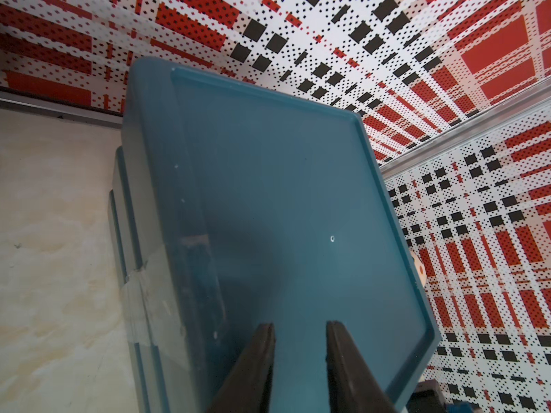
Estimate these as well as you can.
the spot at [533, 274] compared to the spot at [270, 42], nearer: spot at [270, 42]
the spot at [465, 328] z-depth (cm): 51
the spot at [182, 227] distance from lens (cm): 10
